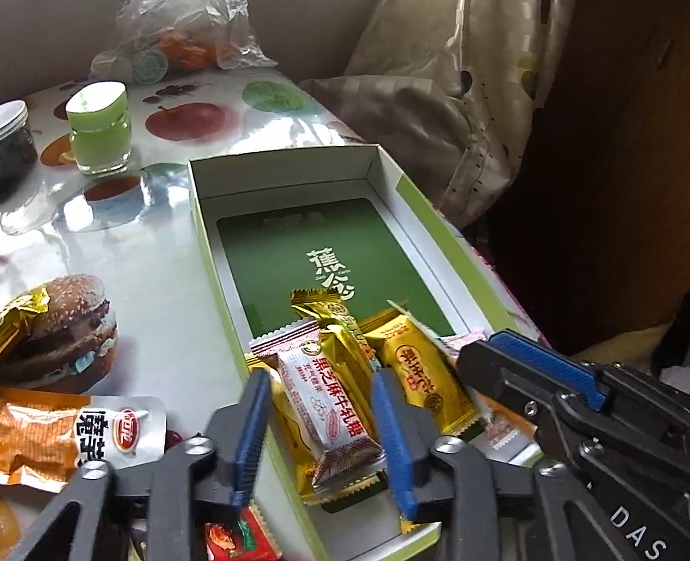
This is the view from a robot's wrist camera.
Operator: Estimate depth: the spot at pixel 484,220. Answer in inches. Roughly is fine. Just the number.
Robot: 28
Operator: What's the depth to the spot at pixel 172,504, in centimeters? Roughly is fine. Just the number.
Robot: 5
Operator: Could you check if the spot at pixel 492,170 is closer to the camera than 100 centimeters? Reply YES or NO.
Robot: YES.
